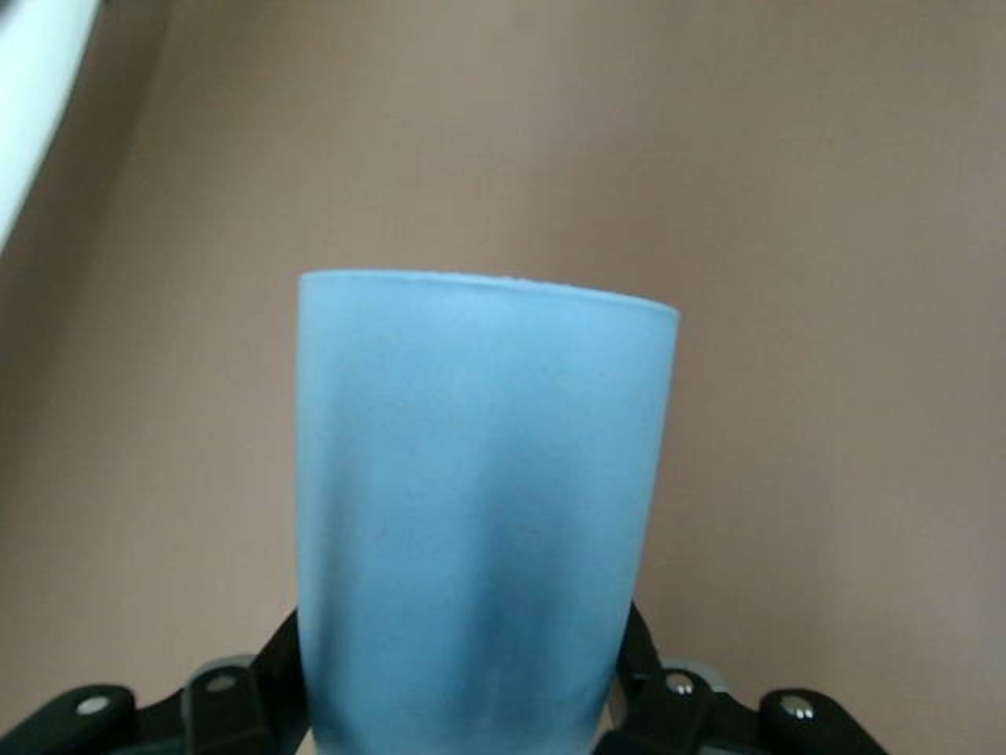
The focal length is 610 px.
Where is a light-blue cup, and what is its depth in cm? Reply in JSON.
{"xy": [480, 416], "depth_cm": 10.3}
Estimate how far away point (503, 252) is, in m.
0.471
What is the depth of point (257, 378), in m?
0.430
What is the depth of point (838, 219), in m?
0.512
